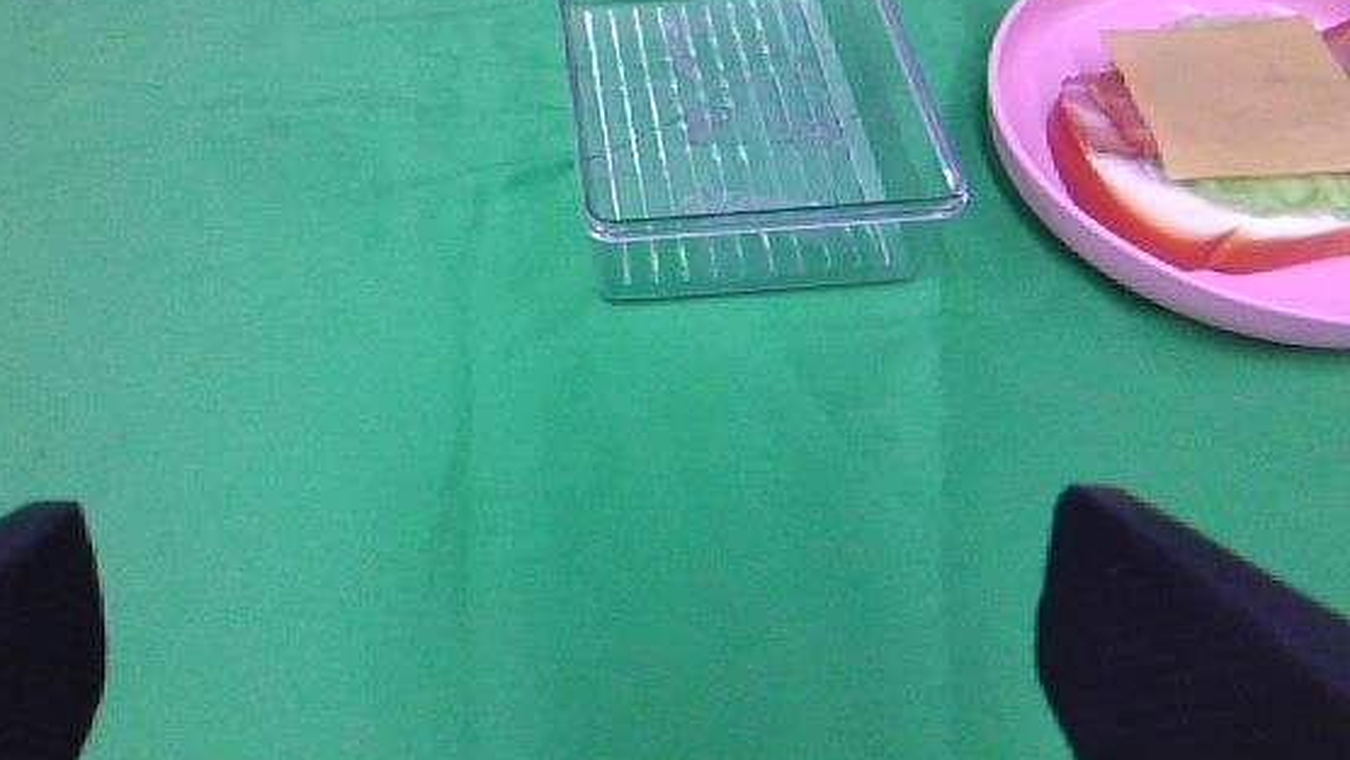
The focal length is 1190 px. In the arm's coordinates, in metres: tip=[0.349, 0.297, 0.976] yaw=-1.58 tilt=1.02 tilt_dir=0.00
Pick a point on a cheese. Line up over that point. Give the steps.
Cheese: at (1244, 98)
Where the gripper would land: below the picture
Gap right in the picture ≈ 0.265 m
Gap up in the picture ≈ 0.287 m
Picture right, in the arm's axes = (cos(yaw), sin(yaw)) = (cos(-1.58), sin(-1.58)) = (-0.009, -1.000)
Picture up, in the arm's axes = (-sin(yaw), cos(yaw)) = (1.000, -0.009)
Move = gap right · picture right + gap up · picture up = 0.265 · (-0.009, -1.000) + 0.287 · (1.000, -0.009) = (0.285, -0.268) m
New position = tip + move = (0.349, 0.297) + (0.285, -0.268) = (0.634, 0.029) m
Distance to move = √(0.285² + (-0.268)²) = 0.391 m
Already lined up (within 0.02 m)? 0.391 ≥ 0.02, so no
